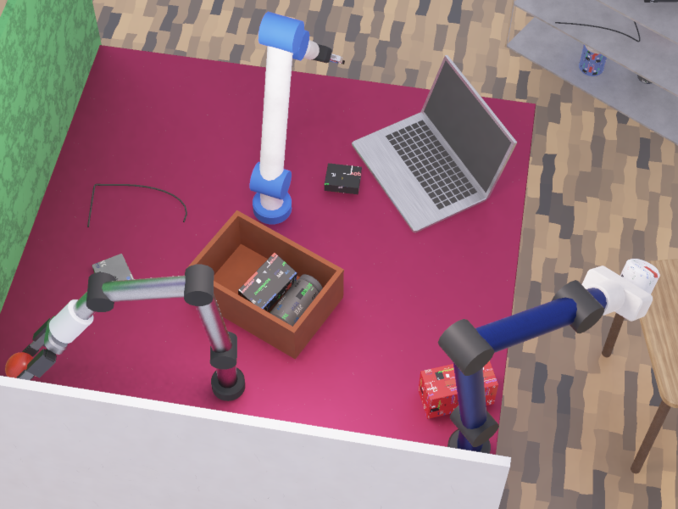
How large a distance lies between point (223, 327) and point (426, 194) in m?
0.755

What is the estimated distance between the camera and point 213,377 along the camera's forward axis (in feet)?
9.465

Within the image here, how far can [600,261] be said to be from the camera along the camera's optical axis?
4.090 metres

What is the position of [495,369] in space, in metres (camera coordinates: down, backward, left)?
(0.261, -2.940, -0.355)

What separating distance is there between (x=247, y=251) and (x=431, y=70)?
5.406 ft

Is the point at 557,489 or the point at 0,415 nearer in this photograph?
the point at 0,415

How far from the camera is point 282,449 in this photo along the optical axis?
256.4 centimetres

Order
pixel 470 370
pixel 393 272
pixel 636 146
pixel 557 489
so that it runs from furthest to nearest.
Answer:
pixel 636 146 → pixel 557 489 → pixel 393 272 → pixel 470 370

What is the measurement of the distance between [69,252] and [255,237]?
0.456 meters

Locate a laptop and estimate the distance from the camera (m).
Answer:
[439,153], 3.270 m

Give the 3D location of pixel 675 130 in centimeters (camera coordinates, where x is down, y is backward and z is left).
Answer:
(-42.0, -437.9, -114.0)

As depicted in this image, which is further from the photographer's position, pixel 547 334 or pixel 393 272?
pixel 547 334

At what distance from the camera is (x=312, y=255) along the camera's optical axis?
2965 millimetres

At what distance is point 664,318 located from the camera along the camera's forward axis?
3439 millimetres

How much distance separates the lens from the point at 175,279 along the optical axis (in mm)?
2563

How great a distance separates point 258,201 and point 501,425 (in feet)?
3.624

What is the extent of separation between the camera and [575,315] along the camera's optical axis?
247.3 centimetres

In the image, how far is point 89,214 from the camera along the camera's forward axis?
10.391ft
